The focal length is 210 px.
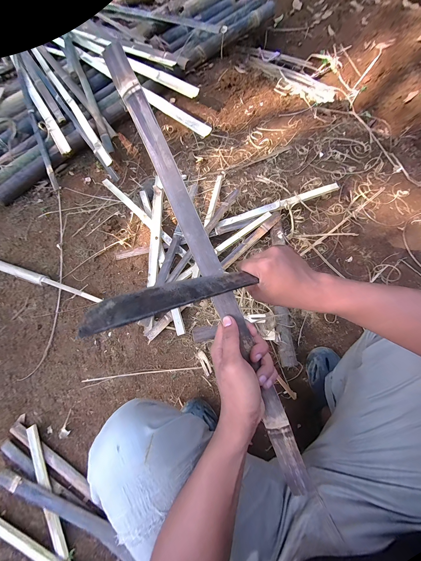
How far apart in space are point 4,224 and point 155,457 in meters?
1.165

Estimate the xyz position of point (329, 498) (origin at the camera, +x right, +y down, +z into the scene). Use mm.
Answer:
(186, 341, 323)

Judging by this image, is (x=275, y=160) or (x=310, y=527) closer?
(x=310, y=527)

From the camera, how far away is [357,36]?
4.333 feet

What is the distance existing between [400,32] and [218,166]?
154.1 cm

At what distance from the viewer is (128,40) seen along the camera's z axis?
1.146 meters

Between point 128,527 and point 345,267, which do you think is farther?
point 345,267

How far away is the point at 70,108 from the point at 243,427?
1.452 meters

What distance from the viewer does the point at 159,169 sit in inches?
10.96

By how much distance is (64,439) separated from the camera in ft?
2.034

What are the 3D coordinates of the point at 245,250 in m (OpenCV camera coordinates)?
(0.128, -0.112, 0.762)

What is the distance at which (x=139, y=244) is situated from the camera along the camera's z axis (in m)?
0.843

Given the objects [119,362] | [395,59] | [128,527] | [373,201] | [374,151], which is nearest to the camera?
[128,527]

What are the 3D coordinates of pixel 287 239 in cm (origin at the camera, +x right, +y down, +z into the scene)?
(28.1, -15.1, 75.8)

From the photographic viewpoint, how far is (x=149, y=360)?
69.6cm

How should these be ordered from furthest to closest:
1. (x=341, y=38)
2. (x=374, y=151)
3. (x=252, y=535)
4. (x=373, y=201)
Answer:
(x=341, y=38)
(x=374, y=151)
(x=373, y=201)
(x=252, y=535)

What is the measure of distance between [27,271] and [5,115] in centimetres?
89.7

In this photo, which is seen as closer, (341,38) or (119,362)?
(119,362)

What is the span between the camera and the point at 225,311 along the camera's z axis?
0.271 metres

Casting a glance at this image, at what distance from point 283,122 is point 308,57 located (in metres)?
0.843

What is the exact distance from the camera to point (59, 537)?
533 millimetres

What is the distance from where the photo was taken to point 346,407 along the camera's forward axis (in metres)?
0.375

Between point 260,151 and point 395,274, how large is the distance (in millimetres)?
738
